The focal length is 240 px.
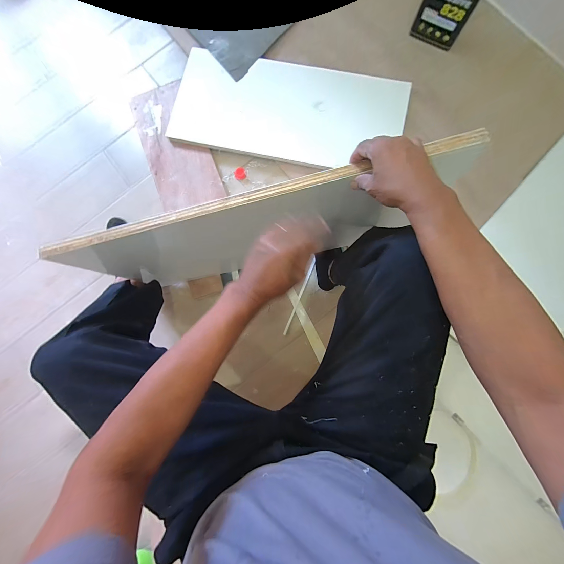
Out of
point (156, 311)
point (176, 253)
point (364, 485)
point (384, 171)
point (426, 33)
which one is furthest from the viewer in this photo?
point (426, 33)

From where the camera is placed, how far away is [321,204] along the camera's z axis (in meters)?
0.846

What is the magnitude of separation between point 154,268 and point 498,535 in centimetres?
121.6

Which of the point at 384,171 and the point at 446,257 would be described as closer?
the point at 446,257

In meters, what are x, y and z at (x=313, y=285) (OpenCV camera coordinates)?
(0.106, 0.011, 0.816)

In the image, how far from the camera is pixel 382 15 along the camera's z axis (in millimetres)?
868

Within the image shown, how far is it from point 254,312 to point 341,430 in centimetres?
21.0

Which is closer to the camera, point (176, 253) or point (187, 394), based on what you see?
point (187, 394)

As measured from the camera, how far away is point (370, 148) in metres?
0.334

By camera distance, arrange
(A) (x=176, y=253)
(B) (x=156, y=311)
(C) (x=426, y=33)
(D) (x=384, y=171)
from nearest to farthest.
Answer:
1. (D) (x=384, y=171)
2. (B) (x=156, y=311)
3. (A) (x=176, y=253)
4. (C) (x=426, y=33)

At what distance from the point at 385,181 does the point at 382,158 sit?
0.030 meters

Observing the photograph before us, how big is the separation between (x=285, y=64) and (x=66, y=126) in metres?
0.887

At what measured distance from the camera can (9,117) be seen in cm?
119.3

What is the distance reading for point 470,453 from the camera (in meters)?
0.704

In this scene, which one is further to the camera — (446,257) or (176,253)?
(176,253)

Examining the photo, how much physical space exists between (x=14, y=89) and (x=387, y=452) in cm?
211.4

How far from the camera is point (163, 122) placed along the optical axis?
894 millimetres

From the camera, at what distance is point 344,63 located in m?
0.971

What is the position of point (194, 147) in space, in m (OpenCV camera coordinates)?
(-0.322, -0.492, 0.883)

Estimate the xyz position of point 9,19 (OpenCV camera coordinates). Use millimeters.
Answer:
(-1332, -1283, 1176)

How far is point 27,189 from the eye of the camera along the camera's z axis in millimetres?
881

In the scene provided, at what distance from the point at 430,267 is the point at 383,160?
5.93 inches

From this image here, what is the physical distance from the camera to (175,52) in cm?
96.6
